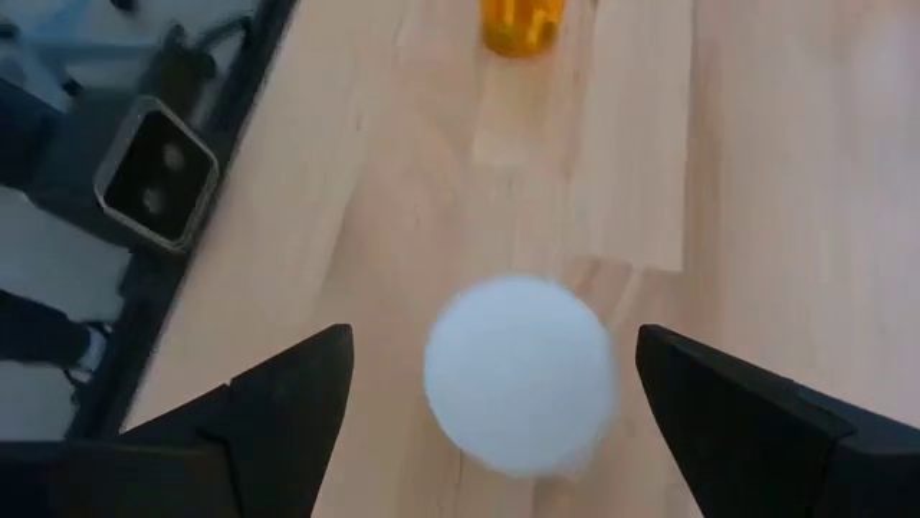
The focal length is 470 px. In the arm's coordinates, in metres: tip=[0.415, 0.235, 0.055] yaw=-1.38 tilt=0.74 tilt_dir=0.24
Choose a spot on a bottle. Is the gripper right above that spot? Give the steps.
Bottle: at (521, 370)
Going straight down, the gripper lands at: (500, 340)
Offset right in the picture ≈ 0.005 m
Offset up in the picture ≈ -0.007 m
Picture right, in the arm's axes = (cos(yaw), sin(yaw)) = (cos(-1.38), sin(-1.38)) = (0.190, -0.982)
Picture up, in the arm's axes = (-sin(yaw), cos(yaw)) = (0.982, 0.190)
Move = offset right · picture right + offset up · picture up = 0.005 · (0.190, -0.982) + (-0.007) · (0.982, 0.190) = (-0.006, -0.006) m
Target = tip + move = (0.415, 0.235) + (-0.006, -0.006) = (0.409, 0.229) m
Distance to move = √((-0.006)² + (-0.006)²) = 0.008 m
Lined up (within 0.02 m)? 0.008 < 0.02, so yes
